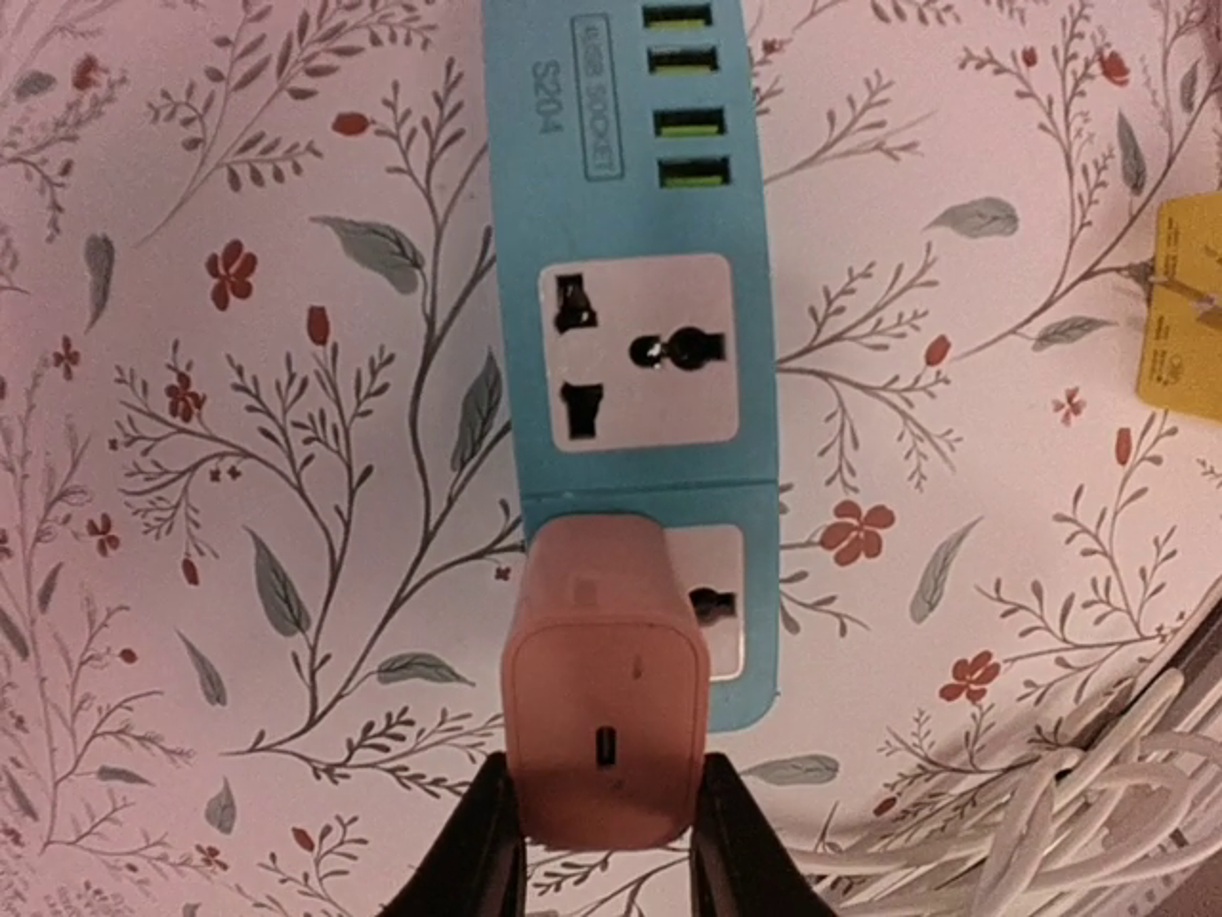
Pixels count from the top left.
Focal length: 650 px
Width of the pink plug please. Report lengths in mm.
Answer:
27 mm.
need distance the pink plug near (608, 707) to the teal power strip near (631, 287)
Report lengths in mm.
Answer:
69 mm.
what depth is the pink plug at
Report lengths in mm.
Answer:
80 mm.
